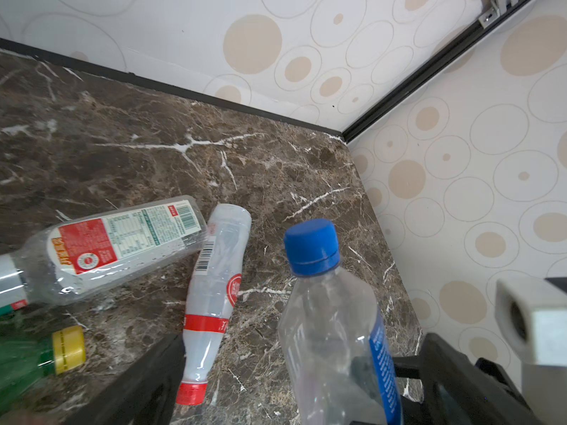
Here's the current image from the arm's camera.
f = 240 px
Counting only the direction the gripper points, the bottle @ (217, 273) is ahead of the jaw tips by 15.1 centimetres.
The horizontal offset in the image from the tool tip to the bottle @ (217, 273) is 9.5 centimetres to the left.
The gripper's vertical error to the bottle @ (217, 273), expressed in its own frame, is 9.3 centimetres down.
